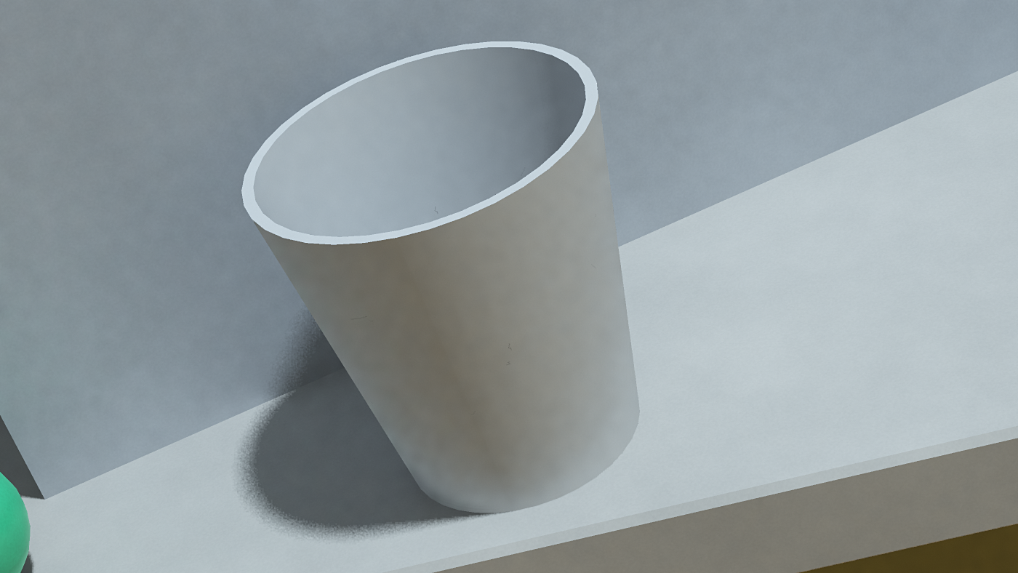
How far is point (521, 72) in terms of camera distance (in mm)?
523

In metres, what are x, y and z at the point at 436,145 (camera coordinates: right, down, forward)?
(-0.019, -0.037, 0.541)

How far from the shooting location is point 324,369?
59.4cm

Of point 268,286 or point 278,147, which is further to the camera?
point 268,286

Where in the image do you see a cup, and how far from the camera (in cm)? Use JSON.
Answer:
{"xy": [475, 290], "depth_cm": 47.2}

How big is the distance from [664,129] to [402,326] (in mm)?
146

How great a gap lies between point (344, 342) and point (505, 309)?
0.142 ft

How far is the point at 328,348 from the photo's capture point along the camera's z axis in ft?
1.941

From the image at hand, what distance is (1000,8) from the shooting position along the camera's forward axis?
0.613m

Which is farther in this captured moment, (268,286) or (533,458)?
(268,286)

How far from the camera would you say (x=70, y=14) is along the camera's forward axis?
524mm

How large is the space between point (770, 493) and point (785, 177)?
142 mm

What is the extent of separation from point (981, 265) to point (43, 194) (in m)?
0.249

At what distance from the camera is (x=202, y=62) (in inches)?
21.29

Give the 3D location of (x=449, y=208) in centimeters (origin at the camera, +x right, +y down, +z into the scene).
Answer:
(-1.6, -2.1, 54.8)

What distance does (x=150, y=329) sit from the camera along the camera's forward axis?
0.571m

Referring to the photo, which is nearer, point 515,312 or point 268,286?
point 515,312

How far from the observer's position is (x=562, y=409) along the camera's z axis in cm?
50.3
